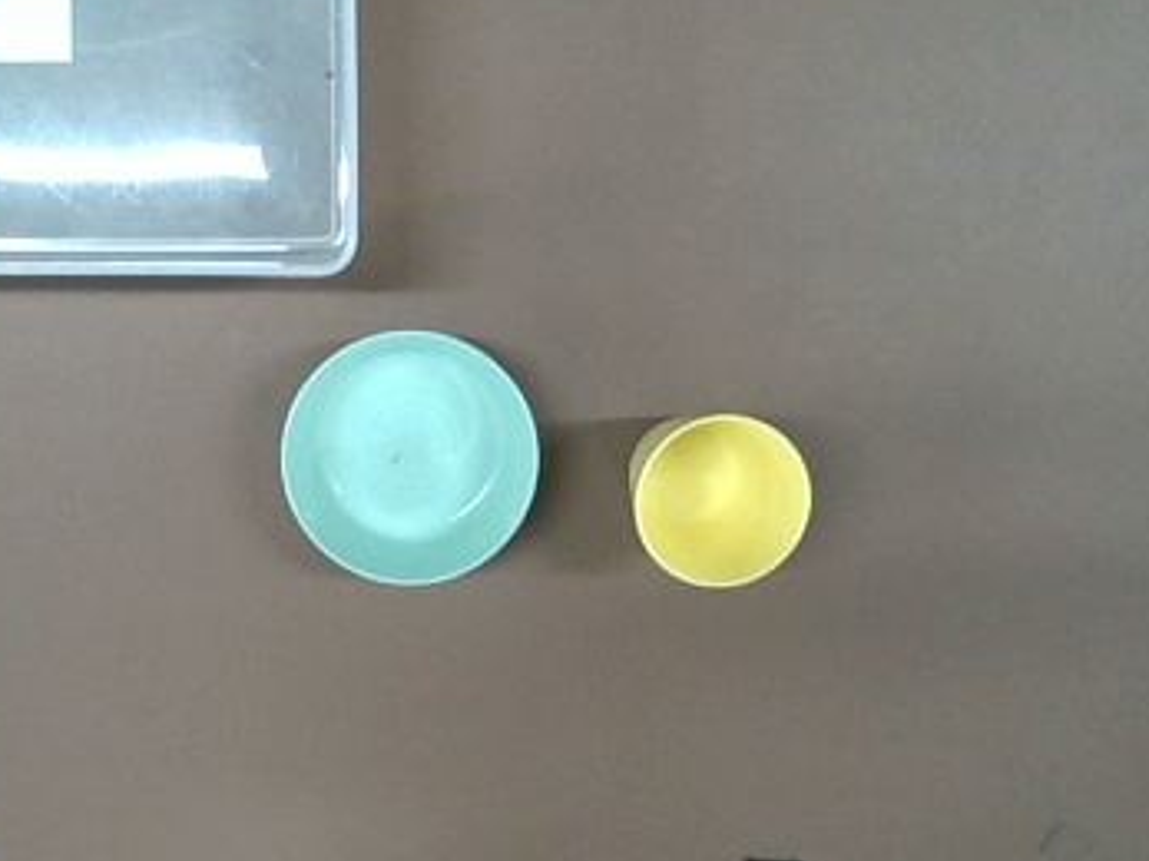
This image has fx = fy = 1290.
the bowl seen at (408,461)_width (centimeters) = 12.5
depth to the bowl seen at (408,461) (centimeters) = 64.4
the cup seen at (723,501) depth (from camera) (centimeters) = 59.9
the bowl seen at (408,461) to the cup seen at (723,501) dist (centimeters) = 15.5
